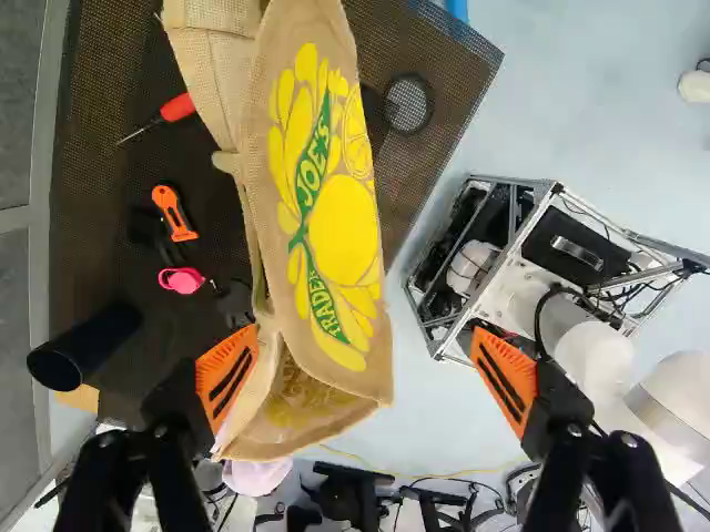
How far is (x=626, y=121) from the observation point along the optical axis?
1.036 metres

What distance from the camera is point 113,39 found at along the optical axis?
1.200 feet

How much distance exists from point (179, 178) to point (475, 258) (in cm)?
72.3

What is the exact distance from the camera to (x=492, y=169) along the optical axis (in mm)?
1083

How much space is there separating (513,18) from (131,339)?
1.509 metres

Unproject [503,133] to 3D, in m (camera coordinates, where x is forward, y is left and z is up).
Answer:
(1.033, -0.556, 0.572)

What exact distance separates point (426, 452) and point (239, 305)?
5.759ft

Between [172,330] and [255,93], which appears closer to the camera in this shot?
[255,93]

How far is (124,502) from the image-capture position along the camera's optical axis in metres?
0.094

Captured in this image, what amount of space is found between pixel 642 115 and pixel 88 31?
5.679ft

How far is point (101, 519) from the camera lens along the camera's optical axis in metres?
0.076

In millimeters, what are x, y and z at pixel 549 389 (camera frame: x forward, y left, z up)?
(114, -83, -50)

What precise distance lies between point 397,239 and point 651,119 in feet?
4.546

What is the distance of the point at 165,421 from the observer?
10.1 cm

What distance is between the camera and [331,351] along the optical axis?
29.7 cm

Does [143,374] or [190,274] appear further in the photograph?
[143,374]

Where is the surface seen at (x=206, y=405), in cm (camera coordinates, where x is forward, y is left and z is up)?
(11.7, 7.1, -5.8)

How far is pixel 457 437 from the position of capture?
1.679 meters

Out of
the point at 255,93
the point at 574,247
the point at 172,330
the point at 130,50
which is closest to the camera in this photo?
the point at 255,93

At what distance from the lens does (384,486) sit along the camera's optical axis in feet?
5.897

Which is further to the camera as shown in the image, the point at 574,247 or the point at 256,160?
the point at 574,247

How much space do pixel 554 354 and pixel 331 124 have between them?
0.593m

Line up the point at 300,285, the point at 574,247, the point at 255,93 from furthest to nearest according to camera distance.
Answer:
the point at 574,247
the point at 300,285
the point at 255,93
